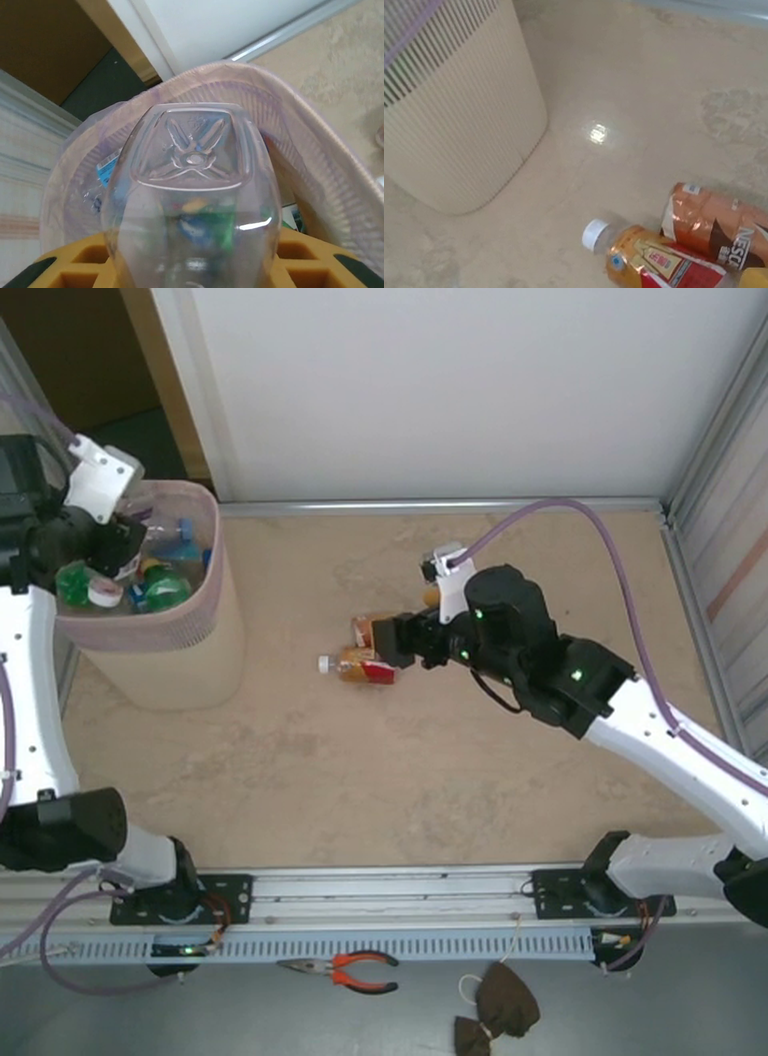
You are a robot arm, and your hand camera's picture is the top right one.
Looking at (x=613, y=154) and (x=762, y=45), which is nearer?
(x=613, y=154)

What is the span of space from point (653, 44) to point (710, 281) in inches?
14.47

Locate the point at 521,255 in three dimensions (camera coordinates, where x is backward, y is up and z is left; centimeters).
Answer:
(-45.6, -12.0, 5.8)

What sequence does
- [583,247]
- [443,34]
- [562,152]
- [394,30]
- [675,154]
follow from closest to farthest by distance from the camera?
[394,30] < [443,34] < [583,247] < [675,154] < [562,152]

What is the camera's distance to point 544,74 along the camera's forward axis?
62.5 cm

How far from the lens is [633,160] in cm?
49.7

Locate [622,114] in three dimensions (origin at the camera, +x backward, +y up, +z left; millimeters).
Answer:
(-543, 38, -58)

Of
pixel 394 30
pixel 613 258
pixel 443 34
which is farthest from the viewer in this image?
pixel 613 258

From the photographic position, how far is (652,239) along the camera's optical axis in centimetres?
37.7

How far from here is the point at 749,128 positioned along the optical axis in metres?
0.487

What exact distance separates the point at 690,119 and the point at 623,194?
0.126 metres

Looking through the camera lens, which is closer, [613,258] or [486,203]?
[613,258]

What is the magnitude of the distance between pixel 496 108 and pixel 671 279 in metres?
0.238

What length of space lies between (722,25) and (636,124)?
206 mm

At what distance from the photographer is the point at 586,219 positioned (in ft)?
1.525

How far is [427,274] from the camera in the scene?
468 mm

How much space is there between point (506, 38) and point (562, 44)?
9.82 inches

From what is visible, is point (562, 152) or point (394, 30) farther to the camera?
point (562, 152)

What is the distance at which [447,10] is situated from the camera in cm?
34.1

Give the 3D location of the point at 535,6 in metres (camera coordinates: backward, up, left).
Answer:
(-0.744, 0.245, 0.073)

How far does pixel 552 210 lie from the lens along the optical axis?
48.0 centimetres

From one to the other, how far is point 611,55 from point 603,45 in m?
0.028

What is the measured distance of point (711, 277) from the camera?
1.119 feet
